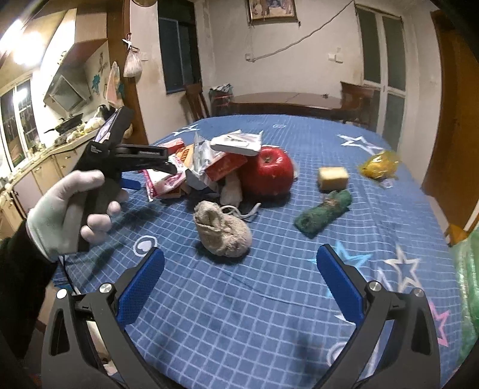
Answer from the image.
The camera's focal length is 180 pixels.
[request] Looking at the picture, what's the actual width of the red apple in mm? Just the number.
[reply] 76
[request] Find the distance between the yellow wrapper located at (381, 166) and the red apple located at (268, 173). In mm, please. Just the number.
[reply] 234
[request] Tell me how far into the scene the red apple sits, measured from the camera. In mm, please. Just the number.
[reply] 234
